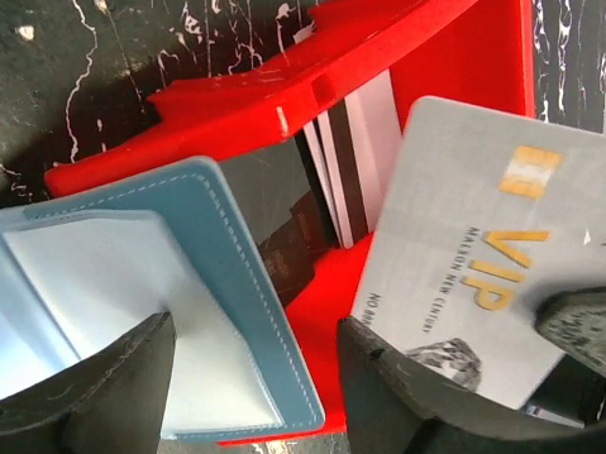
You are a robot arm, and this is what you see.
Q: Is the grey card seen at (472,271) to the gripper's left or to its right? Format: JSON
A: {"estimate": "right"}
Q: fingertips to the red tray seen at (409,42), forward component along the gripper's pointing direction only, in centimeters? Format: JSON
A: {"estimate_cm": 5.7}
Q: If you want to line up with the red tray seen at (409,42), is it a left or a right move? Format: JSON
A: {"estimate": "right"}
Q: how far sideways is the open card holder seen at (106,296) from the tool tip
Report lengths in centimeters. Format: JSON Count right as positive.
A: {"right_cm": -4.3}
